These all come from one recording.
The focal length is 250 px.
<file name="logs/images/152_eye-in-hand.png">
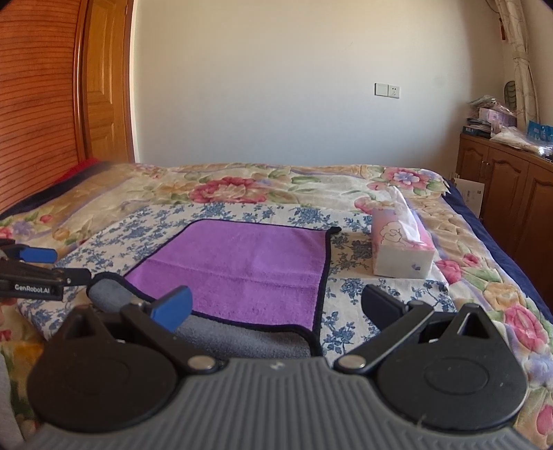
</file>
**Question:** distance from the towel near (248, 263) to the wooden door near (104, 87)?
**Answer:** 1.9 m

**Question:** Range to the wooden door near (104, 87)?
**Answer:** 1.3 m

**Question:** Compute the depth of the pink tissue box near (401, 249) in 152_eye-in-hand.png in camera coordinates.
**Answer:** 0.3 m

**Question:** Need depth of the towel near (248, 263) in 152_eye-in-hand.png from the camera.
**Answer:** 0.4 m

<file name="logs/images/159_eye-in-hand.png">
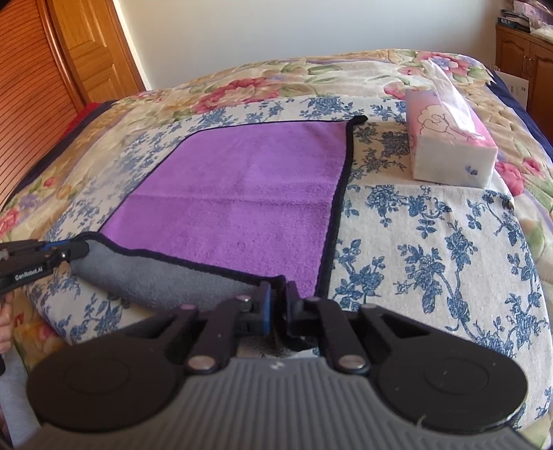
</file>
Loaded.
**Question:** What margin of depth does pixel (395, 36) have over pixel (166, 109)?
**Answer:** 0.4 m

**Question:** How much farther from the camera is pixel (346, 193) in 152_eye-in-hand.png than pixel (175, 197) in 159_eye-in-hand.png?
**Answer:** 0.5 m

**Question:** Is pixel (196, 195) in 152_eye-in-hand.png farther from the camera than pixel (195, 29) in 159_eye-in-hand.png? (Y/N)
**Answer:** N

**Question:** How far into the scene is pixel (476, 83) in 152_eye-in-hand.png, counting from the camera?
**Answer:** 1.2 m

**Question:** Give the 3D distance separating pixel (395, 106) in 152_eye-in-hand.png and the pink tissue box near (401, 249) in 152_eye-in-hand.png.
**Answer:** 1.5 m

